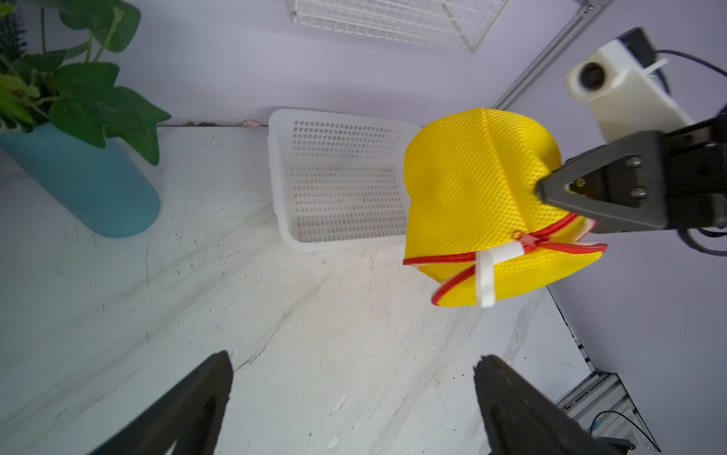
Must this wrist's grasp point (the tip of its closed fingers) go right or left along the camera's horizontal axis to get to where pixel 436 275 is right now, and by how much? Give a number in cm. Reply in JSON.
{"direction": "right", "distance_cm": 7.2}

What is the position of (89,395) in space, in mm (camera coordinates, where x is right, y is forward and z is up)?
(-347, 330, -208)

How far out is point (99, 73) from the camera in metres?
0.207

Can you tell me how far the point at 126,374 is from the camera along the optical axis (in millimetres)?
349

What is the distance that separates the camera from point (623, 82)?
19.7cm

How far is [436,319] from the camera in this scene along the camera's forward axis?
0.534 m

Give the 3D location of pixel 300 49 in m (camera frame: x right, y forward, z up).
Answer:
(-0.102, 0.457, 0.292)

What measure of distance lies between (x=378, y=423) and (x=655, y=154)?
0.465m

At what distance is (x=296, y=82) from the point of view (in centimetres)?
51.1

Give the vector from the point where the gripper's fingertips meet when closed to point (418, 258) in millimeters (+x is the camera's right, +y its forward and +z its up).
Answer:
(54, 133, 21)

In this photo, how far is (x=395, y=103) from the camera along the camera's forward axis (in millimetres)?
654

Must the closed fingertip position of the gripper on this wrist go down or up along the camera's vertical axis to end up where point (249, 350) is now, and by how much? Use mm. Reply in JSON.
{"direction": "down", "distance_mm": 137}

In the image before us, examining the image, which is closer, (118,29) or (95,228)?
(118,29)

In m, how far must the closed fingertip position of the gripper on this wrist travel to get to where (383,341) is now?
0.418

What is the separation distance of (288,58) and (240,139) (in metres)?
0.186

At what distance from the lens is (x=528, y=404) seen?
0.237 ft

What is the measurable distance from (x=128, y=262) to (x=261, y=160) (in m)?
0.278

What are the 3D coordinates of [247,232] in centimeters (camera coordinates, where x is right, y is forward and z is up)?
(-20.6, 47.7, -1.4)

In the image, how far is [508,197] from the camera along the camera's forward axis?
0.200 meters

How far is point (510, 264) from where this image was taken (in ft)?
0.667

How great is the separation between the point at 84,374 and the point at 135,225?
193 millimetres

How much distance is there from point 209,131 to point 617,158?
620 millimetres

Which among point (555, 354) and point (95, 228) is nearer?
point (95, 228)

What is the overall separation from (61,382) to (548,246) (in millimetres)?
569

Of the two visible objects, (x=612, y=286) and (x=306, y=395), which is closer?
(x=306, y=395)

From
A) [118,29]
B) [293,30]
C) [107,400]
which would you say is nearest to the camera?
[118,29]

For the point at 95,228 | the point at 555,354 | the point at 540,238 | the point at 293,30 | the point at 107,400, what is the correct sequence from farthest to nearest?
1. the point at 555,354
2. the point at 293,30
3. the point at 95,228
4. the point at 107,400
5. the point at 540,238
